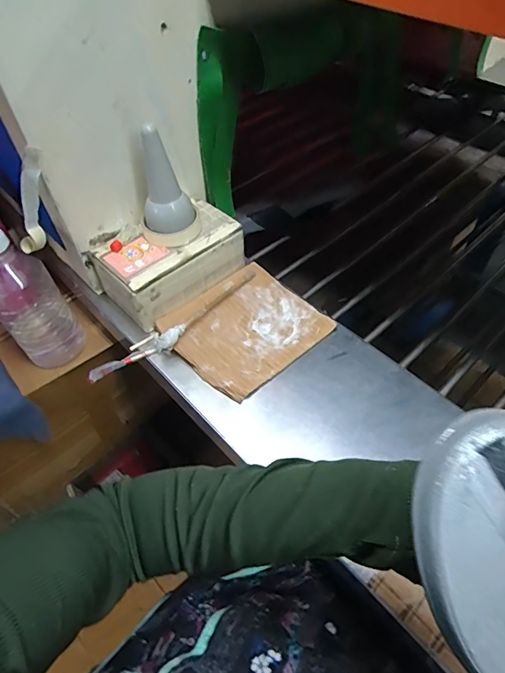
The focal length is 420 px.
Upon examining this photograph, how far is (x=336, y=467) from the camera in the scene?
11.64 inches

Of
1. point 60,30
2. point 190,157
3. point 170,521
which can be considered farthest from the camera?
point 190,157

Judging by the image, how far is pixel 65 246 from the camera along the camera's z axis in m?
0.65

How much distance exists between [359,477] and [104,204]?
0.48 m

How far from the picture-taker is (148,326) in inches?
23.71

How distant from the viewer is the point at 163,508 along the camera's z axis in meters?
0.33

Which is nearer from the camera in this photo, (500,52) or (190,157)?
(190,157)

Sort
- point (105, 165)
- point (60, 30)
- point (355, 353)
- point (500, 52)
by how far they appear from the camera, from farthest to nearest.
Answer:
point (500, 52), point (355, 353), point (105, 165), point (60, 30)

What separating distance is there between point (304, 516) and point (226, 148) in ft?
1.95

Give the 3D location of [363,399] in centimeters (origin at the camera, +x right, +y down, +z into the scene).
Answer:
(14.1, 8.0, 53.8)

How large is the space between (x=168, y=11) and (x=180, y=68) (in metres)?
0.06

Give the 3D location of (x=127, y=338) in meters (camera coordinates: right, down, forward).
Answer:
(-0.207, 0.004, 0.707)

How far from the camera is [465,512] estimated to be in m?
0.19

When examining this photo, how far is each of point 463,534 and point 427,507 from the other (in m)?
0.02

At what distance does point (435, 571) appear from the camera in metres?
0.19

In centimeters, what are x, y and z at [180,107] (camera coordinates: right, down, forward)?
(-10.0, -31.8, 58.1)

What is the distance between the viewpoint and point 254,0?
55.8 centimetres

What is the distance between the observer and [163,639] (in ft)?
1.34

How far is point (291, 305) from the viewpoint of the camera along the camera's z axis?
2.054ft

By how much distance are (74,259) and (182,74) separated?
1.024ft

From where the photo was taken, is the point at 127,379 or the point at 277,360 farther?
the point at 127,379

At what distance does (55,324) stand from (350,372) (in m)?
0.44
